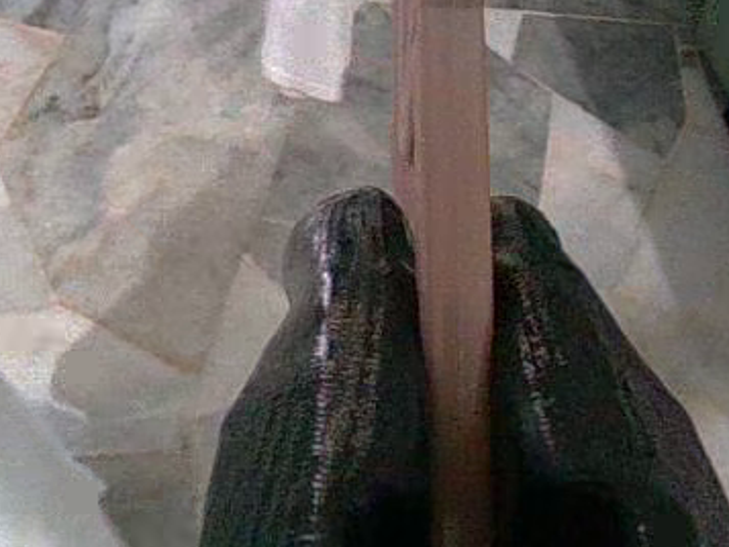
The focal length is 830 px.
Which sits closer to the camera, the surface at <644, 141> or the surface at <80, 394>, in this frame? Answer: surface at <80, 394>
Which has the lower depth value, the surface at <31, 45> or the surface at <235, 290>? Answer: surface at <235, 290>
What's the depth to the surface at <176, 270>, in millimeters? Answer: 840
